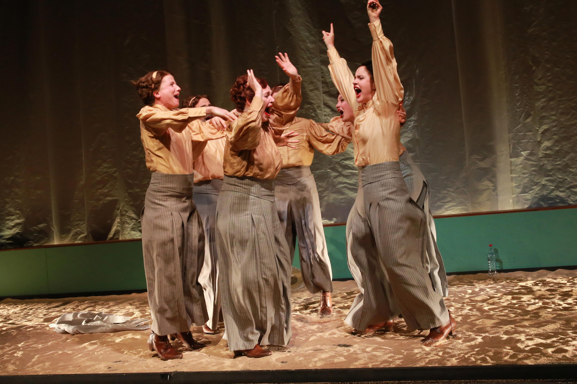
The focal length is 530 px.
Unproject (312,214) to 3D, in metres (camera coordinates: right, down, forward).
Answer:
(0.17, 0.16, 3.73)

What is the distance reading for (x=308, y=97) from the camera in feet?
17.5

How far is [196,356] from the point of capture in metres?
2.82

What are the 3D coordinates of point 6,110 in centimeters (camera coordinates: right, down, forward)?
(-338, -98, 627)

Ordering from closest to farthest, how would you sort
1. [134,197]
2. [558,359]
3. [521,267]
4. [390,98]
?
[558,359] < [390,98] < [521,267] < [134,197]

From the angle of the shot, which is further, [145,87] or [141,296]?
[141,296]

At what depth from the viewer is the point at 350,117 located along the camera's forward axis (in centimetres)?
344

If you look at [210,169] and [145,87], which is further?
[210,169]

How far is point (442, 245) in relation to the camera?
4.82 metres

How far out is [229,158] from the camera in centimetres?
270

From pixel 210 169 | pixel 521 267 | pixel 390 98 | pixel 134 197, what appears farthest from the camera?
pixel 134 197

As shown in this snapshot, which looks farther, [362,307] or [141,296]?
[141,296]

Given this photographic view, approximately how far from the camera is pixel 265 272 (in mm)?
2670

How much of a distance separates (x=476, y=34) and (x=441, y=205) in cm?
166

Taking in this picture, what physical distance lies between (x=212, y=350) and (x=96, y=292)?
2988mm

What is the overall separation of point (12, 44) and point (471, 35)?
17.1 feet

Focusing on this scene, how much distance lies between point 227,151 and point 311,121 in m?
1.34

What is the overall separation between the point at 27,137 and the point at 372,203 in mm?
4957

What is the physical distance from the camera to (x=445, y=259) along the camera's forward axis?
15.8 feet

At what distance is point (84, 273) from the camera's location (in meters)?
5.48

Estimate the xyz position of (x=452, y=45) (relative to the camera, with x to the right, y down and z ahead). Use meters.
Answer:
(1.58, -1.41, 5.10)

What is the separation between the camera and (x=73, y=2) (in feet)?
20.0

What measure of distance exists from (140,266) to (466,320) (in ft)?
11.1
